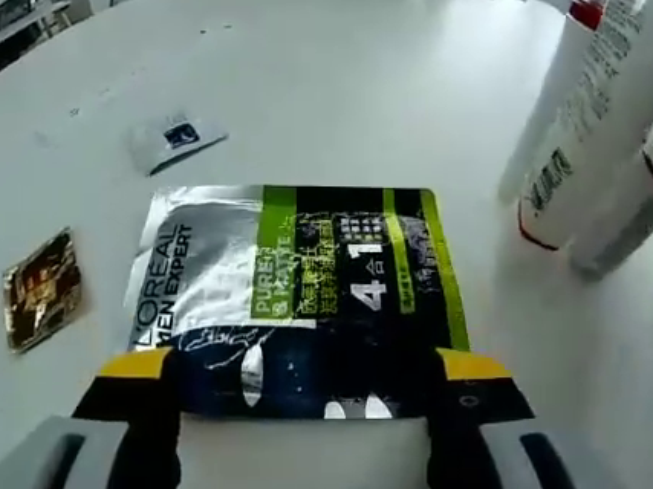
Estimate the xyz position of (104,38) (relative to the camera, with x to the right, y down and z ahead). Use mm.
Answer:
(-368, -335, 363)

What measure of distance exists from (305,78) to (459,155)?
0.481ft

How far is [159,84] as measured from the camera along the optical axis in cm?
24.9

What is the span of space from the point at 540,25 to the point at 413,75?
2.348ft

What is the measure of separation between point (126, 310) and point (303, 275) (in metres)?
0.087

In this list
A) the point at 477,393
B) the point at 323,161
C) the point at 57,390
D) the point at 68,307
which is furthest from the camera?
the point at 323,161

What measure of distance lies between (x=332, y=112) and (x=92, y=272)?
0.193 m

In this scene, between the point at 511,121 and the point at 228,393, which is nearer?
the point at 228,393

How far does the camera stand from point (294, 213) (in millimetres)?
160

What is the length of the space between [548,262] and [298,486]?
0.171m

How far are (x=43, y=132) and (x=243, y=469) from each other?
331 mm

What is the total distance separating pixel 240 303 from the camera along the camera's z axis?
0.133 metres

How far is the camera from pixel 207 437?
0.345 feet

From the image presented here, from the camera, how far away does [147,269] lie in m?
0.142

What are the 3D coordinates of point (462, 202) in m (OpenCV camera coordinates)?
(0.081, -0.023, 0.180)

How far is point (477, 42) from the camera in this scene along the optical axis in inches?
14.35

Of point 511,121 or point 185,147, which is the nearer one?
point 185,147

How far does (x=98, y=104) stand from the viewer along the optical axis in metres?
0.233

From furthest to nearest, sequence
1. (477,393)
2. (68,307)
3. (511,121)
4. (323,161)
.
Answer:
(511,121) > (323,161) > (68,307) > (477,393)

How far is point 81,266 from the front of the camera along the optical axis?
0.464ft

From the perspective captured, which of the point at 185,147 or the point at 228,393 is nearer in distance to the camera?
the point at 228,393

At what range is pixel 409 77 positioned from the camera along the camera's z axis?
266 millimetres

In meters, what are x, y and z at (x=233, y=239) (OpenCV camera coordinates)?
(-0.044, -0.002, 0.151)
